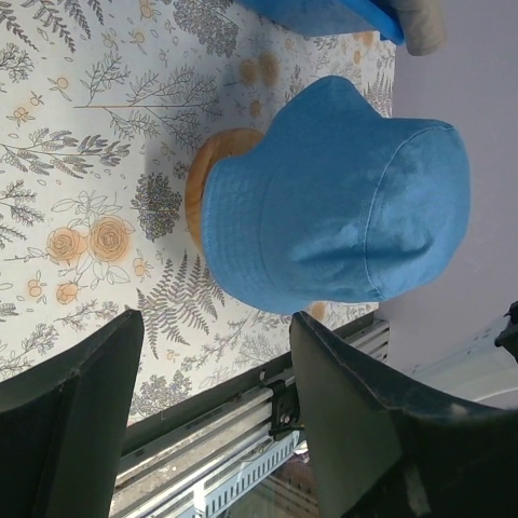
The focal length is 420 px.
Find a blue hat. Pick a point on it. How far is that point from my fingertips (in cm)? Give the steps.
Where the fingertips would meet: pixel (214, 317), depth ~ 14.9 cm
Blue hat: pixel (345, 209), depth ~ 29.2 cm
Ahead = object depth - fingertip depth = 29.2 - 14.9 = 14.3 cm
Right of the fingertips ~ 8.8 cm
Down from the fingertips ~ -5.7 cm
Total distance = sqrt(ahead**2 + right**2 + down**2) = sqrt(14.3**2 + 8.8**2 + (-5.7)**2) = 17.7 cm
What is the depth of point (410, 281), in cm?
31.3
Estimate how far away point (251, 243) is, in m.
0.34
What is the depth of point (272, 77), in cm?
49.9
